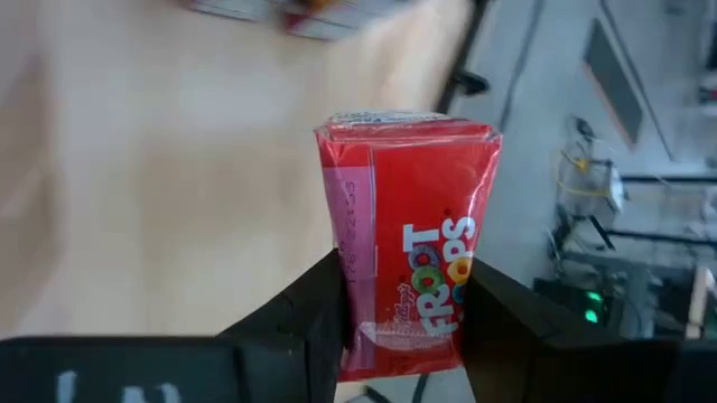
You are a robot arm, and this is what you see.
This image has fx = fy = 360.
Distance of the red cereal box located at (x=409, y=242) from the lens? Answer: 0.08 m
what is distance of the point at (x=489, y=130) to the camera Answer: 0.08 m
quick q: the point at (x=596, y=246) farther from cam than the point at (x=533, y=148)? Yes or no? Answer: yes
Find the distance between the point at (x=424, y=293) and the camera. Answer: 0.08 m
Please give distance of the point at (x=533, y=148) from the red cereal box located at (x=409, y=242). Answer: 2.44 m
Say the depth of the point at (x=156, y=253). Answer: 0.33 m
